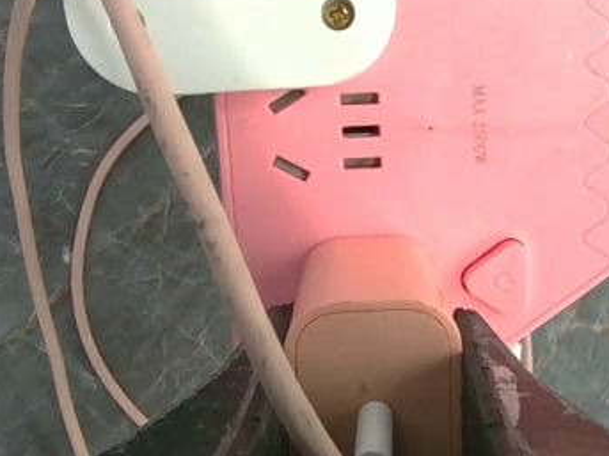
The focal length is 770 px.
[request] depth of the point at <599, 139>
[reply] 148 mm
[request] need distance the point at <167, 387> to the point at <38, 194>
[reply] 67 mm
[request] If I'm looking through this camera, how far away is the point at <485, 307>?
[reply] 156 mm
